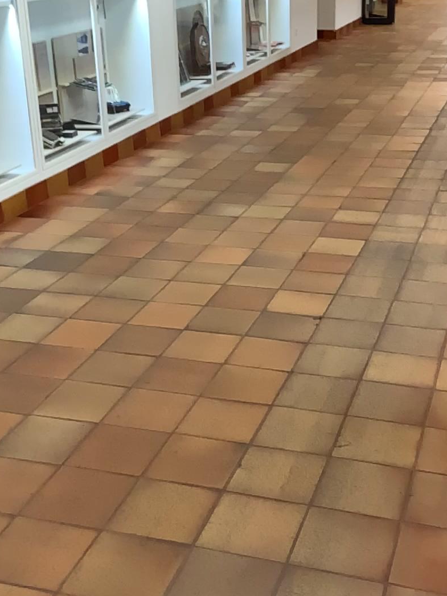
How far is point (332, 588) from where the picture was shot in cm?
217

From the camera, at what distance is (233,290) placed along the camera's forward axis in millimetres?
3899

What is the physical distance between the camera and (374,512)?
2.44m

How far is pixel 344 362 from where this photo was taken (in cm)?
324

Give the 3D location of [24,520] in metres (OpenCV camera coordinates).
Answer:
(-0.53, 0.59, 2.46)

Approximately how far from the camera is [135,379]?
317 centimetres

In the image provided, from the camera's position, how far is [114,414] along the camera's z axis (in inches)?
117

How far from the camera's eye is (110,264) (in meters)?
4.24

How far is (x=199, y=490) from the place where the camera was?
2.56 metres

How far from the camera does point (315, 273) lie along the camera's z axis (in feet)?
13.2
